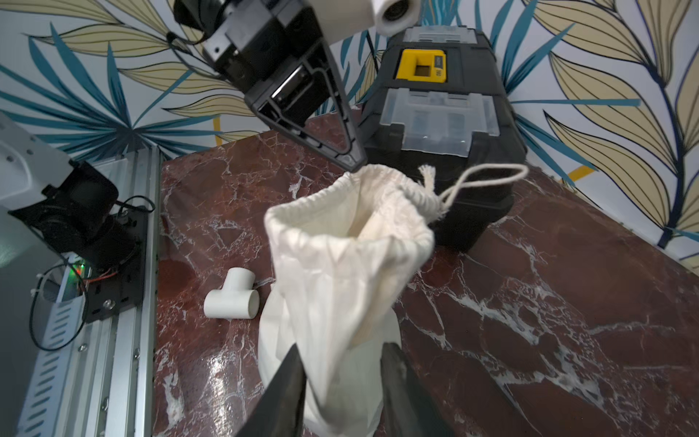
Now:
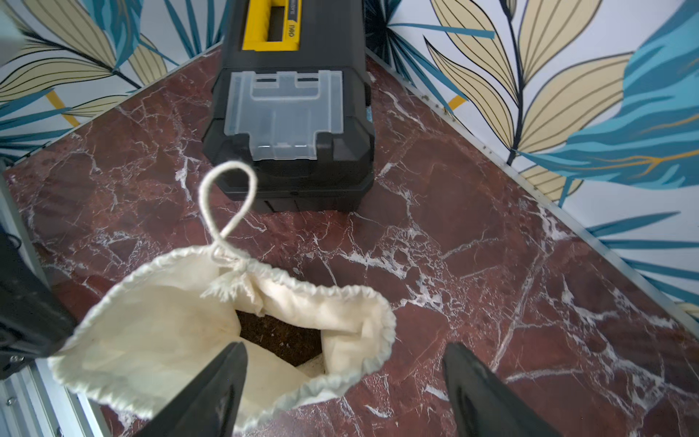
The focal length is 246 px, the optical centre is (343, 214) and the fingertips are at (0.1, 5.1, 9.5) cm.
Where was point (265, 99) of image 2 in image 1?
[420, 105]
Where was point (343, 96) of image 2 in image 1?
[496, 112]
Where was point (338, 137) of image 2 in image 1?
[493, 140]
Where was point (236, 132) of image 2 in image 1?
[391, 123]
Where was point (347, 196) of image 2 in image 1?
[476, 219]
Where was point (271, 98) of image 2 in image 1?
[425, 105]
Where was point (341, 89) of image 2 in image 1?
[493, 107]
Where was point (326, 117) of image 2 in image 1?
[481, 123]
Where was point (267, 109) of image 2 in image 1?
[421, 112]
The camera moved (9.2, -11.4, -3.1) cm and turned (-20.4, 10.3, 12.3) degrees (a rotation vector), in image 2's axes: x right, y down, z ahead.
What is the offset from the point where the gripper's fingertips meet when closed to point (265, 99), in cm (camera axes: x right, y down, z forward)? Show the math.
Match in image 1: (420, 105)
Lens distortion: small
Without the rotation = (420, 105) rotated by (20.4, -10.3, -12.3) degrees = (347, -33)
Shift in y = -33 - 99 = -132 px
Pixels from centre = -33 - 214 = -247 px
Depth = (focal length · move down - pixels from centre · move ahead) / shift = (246 · (-11.4) - (-247) · (-3.1)) / (-132) = (-2804.4 - 765.7) / (-132) = -3570.1 / (-132) = 27.0 cm
Right of the camera ≈ -8.6 cm
Down from the camera ≈ -11.7 cm
Offset = (right, down, depth) - fingertips = (-8.6, -11.7, 27.0) - (0.1, 5.1, 9.5) = (-8.7, -16.8, 17.5) cm
Between the fingers? no
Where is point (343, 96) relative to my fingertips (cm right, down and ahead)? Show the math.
Match in image 1: (496, 112)
Lens distortion: small
Without the rotation = (496, 112) rotated by (20.4, -10.3, -12.3) degrees = (433, -31)
Shift in y = -31 - 96 = -127 px
Pixels from centre = -31 - 214 = -245 px
Depth = (focal length · move down - pixels from centre · move ahead) / shift = (246 · (-11.4) - (-245) · (-3.1)) / (-127) = (-2804.4 - 759.5) / (-127) = -3563.9 / (-127) = 28.1 cm
Right of the camera ≈ 0.0 cm
Down from the camera ≈ -12.6 cm
Offset = (right, down, depth) - fingertips = (0.0, -12.6, 28.1) - (0.1, 5.1, 9.5) = (-0.1, -17.7, 18.6) cm
Between the fingers? no
